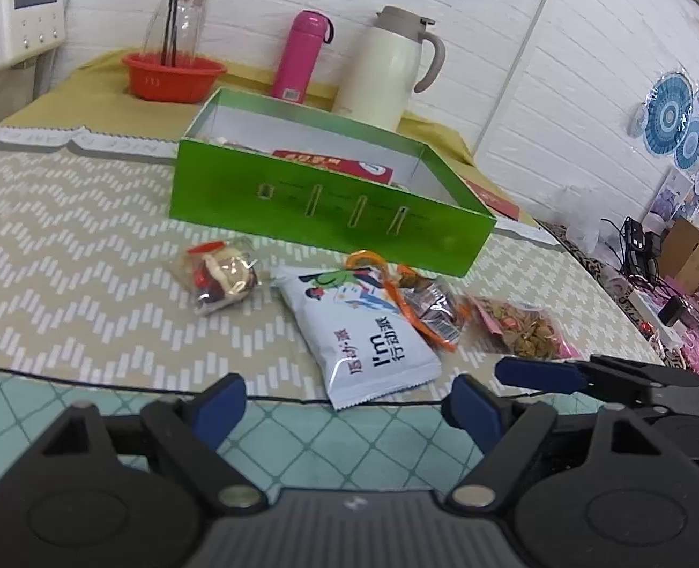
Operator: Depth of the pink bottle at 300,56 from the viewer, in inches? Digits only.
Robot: 24.3
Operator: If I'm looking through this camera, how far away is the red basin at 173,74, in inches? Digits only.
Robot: 19.3
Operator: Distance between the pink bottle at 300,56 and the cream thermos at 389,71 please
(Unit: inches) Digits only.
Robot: 6.3
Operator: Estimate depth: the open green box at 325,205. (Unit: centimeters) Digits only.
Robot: 30.9
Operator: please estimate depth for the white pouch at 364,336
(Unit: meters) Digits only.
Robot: 0.232
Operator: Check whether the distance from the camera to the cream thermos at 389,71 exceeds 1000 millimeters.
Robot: no
